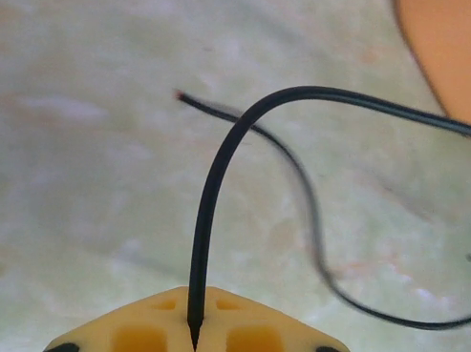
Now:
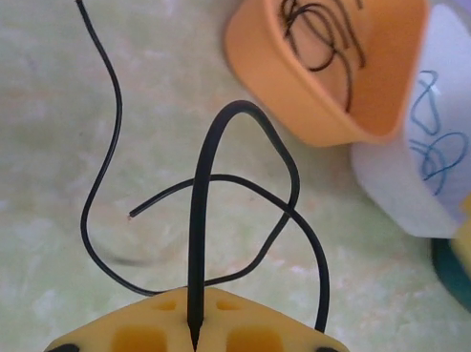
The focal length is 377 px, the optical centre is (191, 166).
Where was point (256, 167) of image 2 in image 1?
[401, 151]
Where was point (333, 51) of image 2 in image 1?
out of view
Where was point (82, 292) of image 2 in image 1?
[170, 254]
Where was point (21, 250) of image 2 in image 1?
[108, 179]
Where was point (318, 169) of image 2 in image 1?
[470, 174]
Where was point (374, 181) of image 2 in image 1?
out of view
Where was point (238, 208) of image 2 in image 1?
[371, 197]
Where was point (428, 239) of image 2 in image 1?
out of view
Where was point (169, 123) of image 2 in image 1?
[313, 66]
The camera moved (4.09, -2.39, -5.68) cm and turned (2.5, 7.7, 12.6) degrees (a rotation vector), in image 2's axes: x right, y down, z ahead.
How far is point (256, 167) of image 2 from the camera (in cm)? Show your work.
In image 1: (401, 151)
Lens distortion: small
Without the rotation = (401, 151) rotated by (-2.5, -7.7, -12.6) degrees = (333, 131)
Parallax in x = 333 - 256 = 77 px
Pixels from centre = 333 - 191 = 142 px
Depth = (focal length * move right - pixels from centre * move ahead) / parallax = (377 * 4.09 - 142 * (-5.68)) / 77 = (1541.93 - (-806.56)) / 77 = 2348.49 / 77 = 30.5 cm
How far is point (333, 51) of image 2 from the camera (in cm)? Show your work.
In image 1: out of view, so can't triangulate
Depth ~ 37.8 cm
